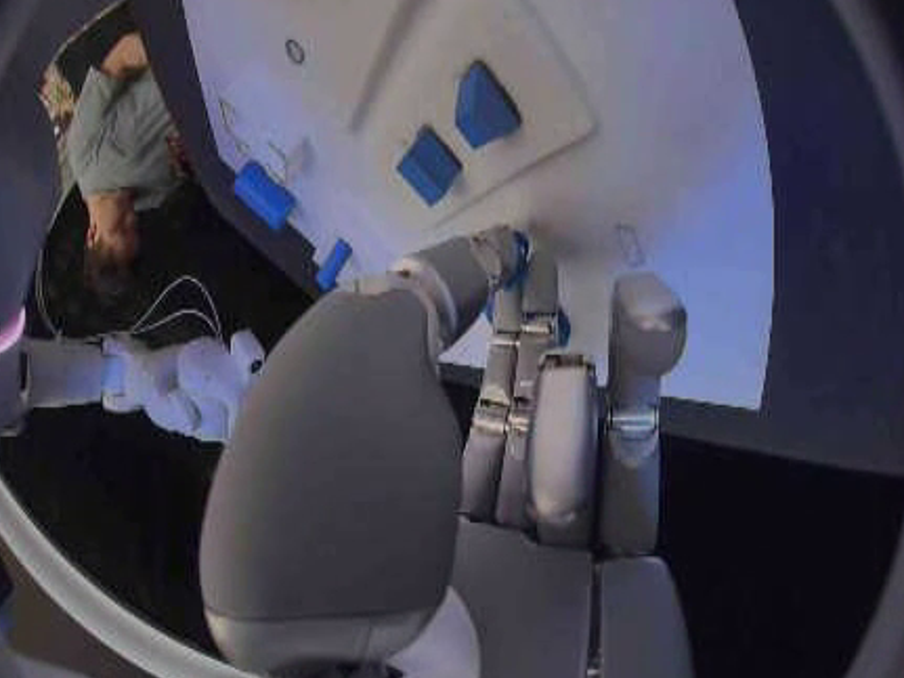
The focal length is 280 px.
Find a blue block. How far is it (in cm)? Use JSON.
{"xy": [487, 112], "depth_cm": 7.9}
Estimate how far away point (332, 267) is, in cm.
23.7
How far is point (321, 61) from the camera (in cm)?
10.1
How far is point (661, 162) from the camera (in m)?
0.072
